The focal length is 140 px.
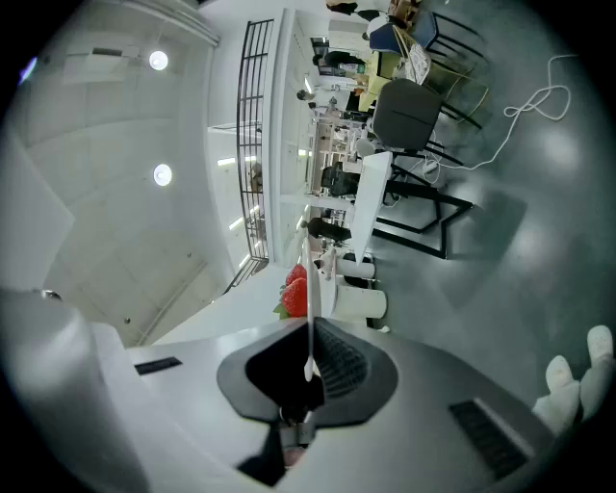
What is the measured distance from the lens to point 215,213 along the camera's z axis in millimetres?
4988

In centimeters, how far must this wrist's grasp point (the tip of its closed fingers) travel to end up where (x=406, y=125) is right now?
117.1

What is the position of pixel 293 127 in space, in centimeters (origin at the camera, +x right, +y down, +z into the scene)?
(-54.3, -362.8, 368.0)

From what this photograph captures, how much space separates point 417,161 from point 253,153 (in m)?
4.015

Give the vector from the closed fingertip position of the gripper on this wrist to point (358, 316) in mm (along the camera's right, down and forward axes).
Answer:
(641, 874, 1675)

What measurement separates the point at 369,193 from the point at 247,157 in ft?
13.858

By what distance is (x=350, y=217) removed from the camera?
140.7 cm

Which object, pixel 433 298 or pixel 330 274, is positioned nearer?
pixel 433 298

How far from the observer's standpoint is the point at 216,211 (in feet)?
16.211

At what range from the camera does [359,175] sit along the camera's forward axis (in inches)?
74.28

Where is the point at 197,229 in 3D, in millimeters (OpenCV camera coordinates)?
(-4133, -628, 4516)

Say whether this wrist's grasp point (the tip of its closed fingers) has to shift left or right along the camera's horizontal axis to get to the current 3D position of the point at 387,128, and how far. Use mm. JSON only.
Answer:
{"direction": "right", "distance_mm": 486}

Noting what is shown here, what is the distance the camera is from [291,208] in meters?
5.422

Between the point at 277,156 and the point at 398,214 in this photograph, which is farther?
the point at 277,156

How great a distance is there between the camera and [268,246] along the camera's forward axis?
4.955 meters

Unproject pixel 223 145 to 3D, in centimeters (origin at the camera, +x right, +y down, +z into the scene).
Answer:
(-347.3, -402.7, 460.0)

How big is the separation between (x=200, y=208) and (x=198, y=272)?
2495 mm

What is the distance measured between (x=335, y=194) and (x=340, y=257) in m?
1.188

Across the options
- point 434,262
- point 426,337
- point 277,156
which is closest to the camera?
point 426,337

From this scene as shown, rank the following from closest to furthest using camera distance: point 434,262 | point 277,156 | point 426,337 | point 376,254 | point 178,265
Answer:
point 426,337, point 434,262, point 376,254, point 277,156, point 178,265

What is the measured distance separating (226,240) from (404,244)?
22.918 feet

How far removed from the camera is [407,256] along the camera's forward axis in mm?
1533

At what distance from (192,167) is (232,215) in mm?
2953

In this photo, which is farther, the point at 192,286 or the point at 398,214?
the point at 192,286

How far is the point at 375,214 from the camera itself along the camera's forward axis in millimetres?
756

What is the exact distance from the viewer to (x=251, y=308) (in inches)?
79.97

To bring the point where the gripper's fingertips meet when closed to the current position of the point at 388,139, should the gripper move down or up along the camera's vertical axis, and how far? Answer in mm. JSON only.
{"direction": "up", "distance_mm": 743}
